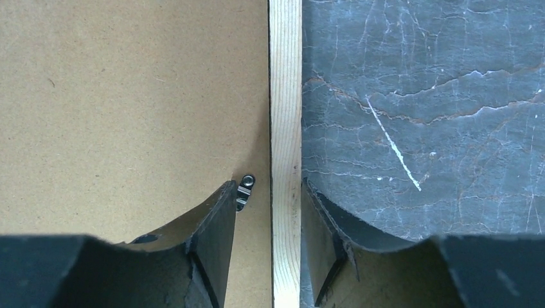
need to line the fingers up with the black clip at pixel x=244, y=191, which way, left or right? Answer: left
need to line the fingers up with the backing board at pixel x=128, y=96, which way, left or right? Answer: left
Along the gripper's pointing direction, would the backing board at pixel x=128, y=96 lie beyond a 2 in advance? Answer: no
